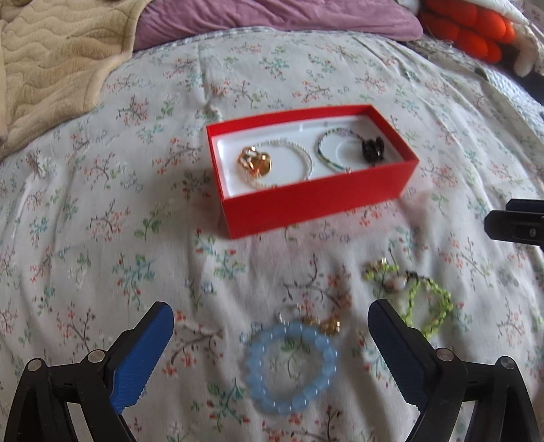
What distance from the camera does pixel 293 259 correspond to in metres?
0.206

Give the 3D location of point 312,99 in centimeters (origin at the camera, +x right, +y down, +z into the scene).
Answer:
(5.7, -18.5, 32.1)

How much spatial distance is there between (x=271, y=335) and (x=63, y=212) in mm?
296

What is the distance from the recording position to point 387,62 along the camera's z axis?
358 millimetres

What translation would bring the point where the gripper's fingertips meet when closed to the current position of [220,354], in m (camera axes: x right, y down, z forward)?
(-0.037, 0.056, 0.033)

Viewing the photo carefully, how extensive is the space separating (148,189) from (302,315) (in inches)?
7.83

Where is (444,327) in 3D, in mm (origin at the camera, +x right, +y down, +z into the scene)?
(150, 86, 169)

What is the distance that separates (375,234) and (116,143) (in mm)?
341

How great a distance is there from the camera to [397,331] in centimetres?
7.9

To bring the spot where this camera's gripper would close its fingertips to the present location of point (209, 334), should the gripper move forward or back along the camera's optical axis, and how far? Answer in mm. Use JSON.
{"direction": "forward", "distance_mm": 40}

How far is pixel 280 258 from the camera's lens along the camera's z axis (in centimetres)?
20.6

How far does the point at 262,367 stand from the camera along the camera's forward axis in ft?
0.532

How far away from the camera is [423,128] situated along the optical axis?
0.299m

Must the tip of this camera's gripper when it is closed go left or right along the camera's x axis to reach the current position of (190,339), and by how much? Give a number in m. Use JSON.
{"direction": "left", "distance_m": 0.062}

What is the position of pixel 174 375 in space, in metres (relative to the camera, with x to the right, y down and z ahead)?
(-0.073, 0.110, 0.153)

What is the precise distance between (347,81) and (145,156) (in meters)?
0.322

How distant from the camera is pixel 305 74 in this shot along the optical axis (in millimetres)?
337

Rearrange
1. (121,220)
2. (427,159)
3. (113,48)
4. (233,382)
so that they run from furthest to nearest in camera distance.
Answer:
(113,48)
(427,159)
(121,220)
(233,382)

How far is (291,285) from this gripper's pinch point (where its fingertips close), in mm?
67

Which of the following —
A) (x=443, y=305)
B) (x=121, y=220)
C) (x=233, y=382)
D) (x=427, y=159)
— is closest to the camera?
(x=233, y=382)

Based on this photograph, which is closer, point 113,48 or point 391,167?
point 391,167

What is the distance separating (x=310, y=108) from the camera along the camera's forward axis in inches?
9.00

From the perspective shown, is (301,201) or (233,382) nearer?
(233,382)

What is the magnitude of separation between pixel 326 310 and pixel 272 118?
18.1 cm

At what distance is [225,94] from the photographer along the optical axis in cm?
31.2

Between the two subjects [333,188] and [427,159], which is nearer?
[333,188]

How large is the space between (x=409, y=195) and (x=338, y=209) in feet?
0.299
